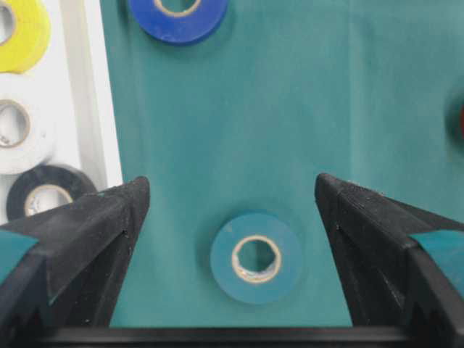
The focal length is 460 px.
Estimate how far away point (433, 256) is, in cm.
9.1
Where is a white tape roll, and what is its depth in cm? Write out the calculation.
Position in the image: (26, 130)
Edge pixels: (27, 77), (27, 170)
Size in pixels = 170 − 77 = 93 px
Real size ≈ 7.0 cm
Distance from the camera = focal length × real size / size in pixels = 460 × 7.0 / 93 = 34.6 cm
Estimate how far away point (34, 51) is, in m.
0.350
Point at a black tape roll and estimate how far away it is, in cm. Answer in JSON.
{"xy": [67, 177], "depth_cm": 35.3}
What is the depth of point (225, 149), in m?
0.370
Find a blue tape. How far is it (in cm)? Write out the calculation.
Position in the image: (187, 29)
Edge pixels: (138, 22), (220, 22)
Size in pixels = 220 − 138 = 82 px
Real size ≈ 6.2 cm
Distance from the camera = focal length × real size / size in pixels = 460 × 6.2 / 82 = 34.8 cm
